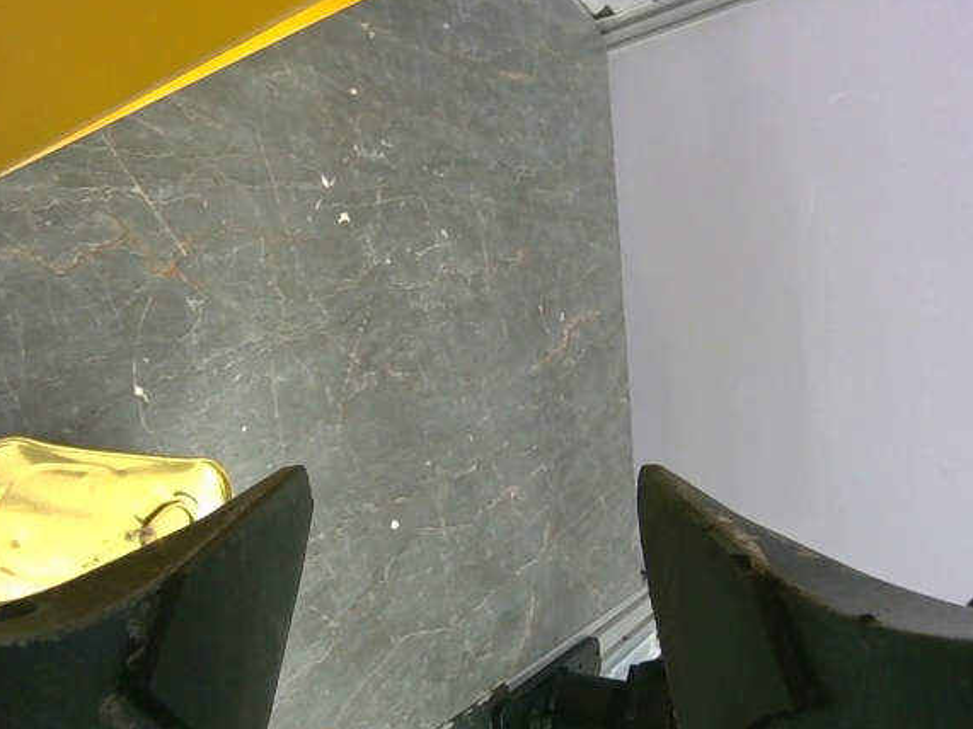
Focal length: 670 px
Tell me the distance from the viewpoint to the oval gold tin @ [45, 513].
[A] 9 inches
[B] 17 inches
A
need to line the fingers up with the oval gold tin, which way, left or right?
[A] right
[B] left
B
